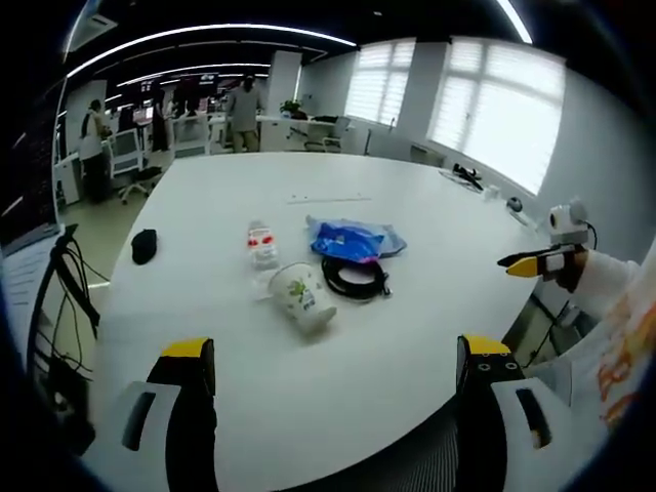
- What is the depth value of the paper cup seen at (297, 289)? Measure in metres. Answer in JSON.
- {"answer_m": 0.274}
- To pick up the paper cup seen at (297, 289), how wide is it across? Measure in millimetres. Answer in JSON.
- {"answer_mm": 64}
